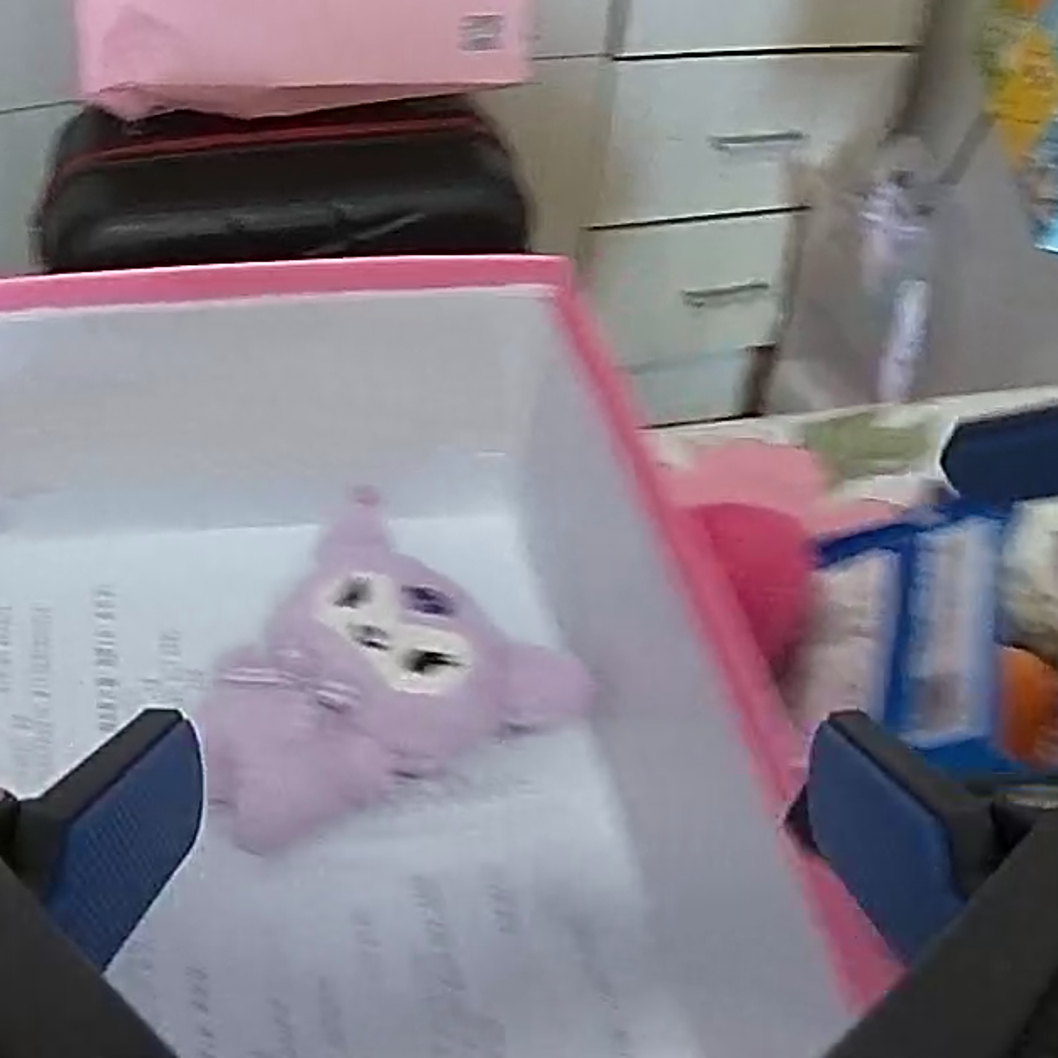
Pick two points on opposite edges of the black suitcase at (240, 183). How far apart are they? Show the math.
Actual size: about 33.8 cm
Edge pixels: (44, 192), (515, 171)
Size in the image = sqrt((515 - 44)^2 + (192 - 171)^2) = 471 px
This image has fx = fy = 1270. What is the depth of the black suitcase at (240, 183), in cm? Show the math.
Distance = focal length * actual size / size in the image = 1270 * 33.8 / 471 = 91.1 cm
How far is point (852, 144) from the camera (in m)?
1.246
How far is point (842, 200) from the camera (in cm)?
122.9
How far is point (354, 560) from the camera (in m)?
0.379
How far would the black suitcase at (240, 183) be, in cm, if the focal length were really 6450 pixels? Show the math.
Distance = focal length * actual size / size in the image = 6450 * 33.8 / 471 = 462.9 cm
